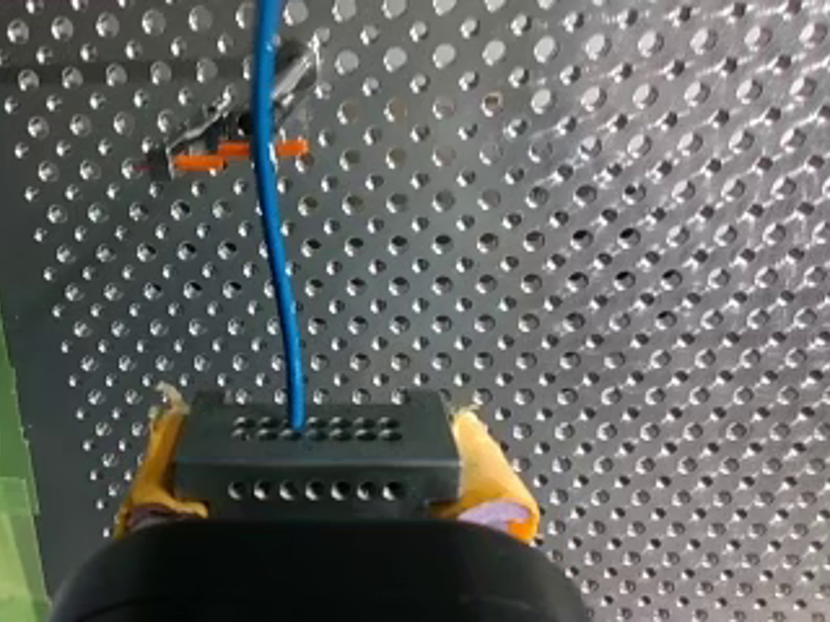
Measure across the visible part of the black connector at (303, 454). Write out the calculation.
Physical size ~ 4.1 cm
Edge pixels: (175, 454), (457, 454)
Size in the image = 457 - 175 = 282 px
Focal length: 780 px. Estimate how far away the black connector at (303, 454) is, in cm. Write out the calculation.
Distance from the camera = focal length * physical size / size in the image = 780 * 4.1 / 282 = 11.3 cm
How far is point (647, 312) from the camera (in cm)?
35.8
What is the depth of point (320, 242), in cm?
36.1
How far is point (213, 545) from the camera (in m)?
0.080
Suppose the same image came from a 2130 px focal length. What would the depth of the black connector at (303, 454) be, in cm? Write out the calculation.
Distance from the camera = focal length * physical size / size in the image = 2130 * 4.1 / 282 = 31.0 cm
